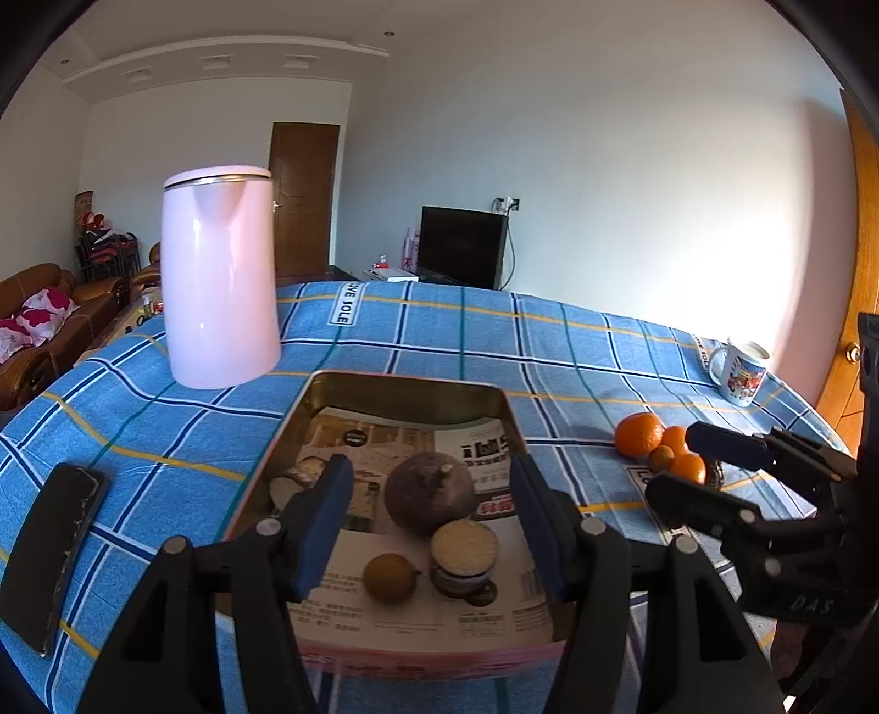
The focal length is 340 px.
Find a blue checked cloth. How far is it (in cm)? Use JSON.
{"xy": [440, 341], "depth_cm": 41.9}
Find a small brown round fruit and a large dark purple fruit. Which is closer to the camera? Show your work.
Small brown round fruit: pixel (390, 577), depth ~ 13.5 cm
Large dark purple fruit: pixel (429, 492), depth ~ 16.1 cm
Comparison: 13.5 < 16.1
Closer to the camera: small brown round fruit
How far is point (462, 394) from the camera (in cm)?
26.3
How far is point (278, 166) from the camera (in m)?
3.250
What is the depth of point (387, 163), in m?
2.701
